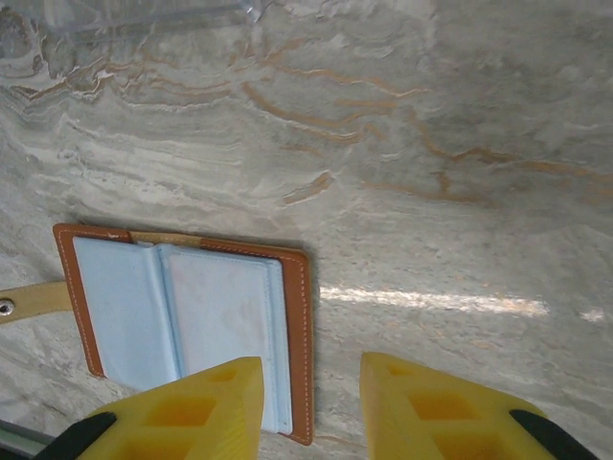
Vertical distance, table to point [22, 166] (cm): 0
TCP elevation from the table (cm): 7
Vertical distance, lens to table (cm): 14
